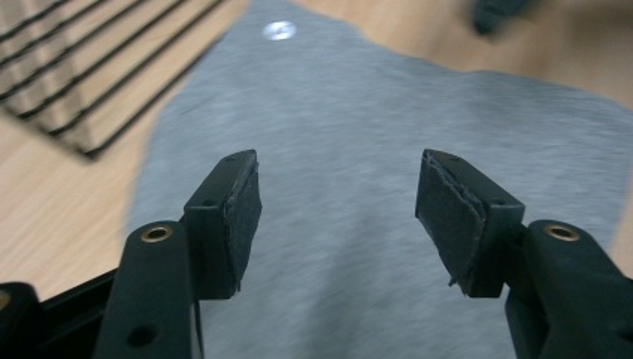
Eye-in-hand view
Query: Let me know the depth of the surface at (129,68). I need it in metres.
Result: 0.234 m or so.
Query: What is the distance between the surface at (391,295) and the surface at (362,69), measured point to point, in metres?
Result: Just about 0.153 m.
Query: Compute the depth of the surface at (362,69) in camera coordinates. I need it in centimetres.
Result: Its depth is about 22.7 cm.
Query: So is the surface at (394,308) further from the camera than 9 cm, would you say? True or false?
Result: True.
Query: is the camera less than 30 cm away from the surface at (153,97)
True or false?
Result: True.
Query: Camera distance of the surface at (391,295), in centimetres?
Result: Roughly 14.6 cm.
